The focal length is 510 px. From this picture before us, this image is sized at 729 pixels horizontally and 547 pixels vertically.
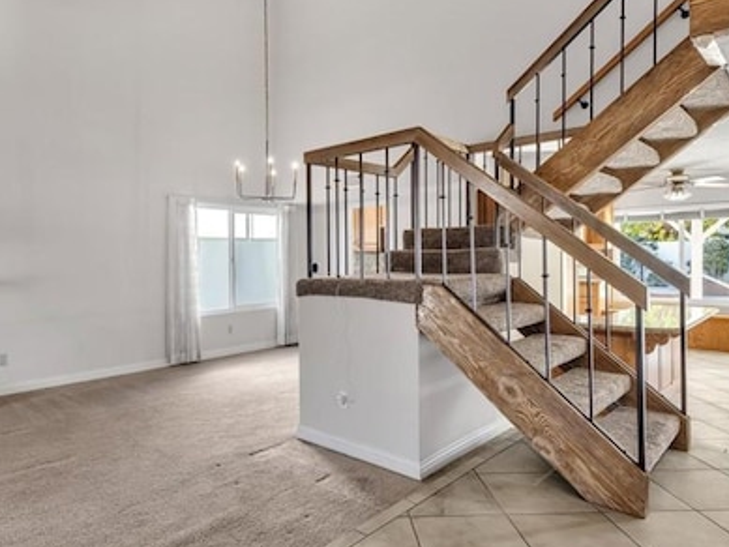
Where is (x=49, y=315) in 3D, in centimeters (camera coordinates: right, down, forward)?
(-327, 44, 502)

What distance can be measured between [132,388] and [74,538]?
2.92 meters

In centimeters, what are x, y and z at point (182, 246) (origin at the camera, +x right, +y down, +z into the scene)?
(-227, -33, 613)

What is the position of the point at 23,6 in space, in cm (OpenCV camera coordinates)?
(-339, -264, 484)

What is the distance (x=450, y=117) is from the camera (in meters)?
6.08

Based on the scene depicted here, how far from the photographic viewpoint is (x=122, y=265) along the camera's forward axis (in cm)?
567

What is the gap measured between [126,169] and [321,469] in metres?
4.35

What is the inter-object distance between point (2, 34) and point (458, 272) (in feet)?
16.0

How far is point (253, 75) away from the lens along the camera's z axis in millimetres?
7224

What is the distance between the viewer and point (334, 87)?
714 cm

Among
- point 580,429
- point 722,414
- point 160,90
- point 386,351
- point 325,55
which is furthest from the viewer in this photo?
point 325,55

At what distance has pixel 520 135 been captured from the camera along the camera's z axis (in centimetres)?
540

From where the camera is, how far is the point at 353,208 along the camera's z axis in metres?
7.92

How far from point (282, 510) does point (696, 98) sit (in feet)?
10.8

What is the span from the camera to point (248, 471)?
299 centimetres

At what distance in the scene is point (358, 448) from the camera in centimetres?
318

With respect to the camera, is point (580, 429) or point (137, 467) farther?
point (137, 467)

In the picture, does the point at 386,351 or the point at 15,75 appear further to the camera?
the point at 15,75

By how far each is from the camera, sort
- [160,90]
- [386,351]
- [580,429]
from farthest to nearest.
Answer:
[160,90], [386,351], [580,429]

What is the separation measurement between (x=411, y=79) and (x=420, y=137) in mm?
3841

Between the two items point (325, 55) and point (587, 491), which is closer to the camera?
point (587, 491)

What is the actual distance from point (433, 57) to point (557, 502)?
17.1ft

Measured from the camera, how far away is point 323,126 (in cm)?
722
